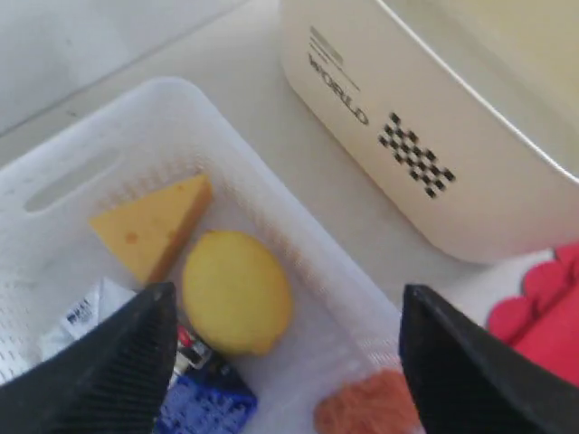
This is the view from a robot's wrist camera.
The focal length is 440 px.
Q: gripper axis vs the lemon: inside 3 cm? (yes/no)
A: No
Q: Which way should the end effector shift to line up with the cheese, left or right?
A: Left
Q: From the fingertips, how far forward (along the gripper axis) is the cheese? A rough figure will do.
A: 12 cm
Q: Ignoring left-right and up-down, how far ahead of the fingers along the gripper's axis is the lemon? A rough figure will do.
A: 9 cm
